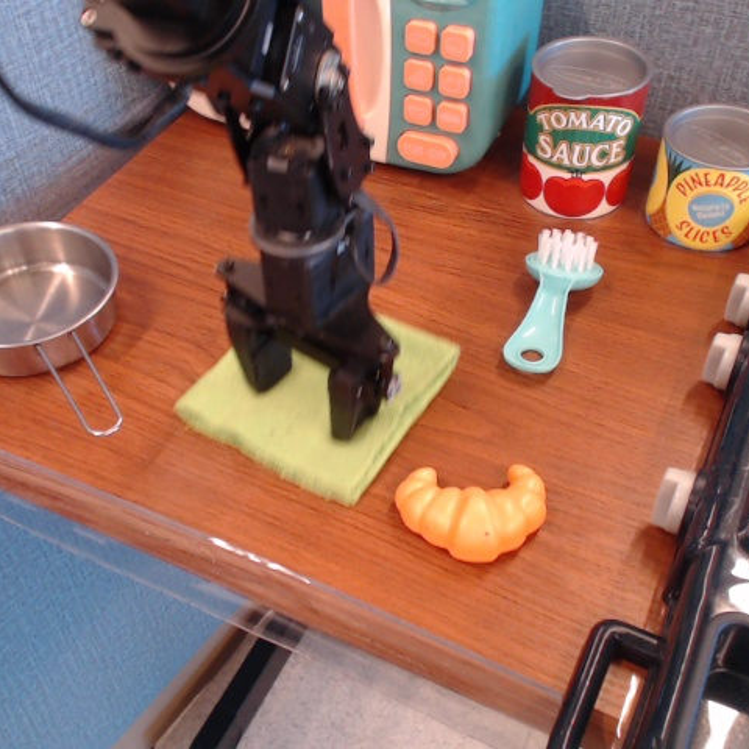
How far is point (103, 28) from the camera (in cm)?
28.2
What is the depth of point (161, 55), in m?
0.27
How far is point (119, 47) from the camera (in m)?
0.29
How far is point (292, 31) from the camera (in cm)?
30.4
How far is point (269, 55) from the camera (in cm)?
29.9
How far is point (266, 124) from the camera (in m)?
0.34
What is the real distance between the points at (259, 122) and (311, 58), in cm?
3.5
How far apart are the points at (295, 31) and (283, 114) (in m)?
0.03
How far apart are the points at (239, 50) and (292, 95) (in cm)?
4.4
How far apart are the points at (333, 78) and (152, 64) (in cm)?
6.6
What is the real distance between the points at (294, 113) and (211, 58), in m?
0.06
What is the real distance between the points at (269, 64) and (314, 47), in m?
0.02
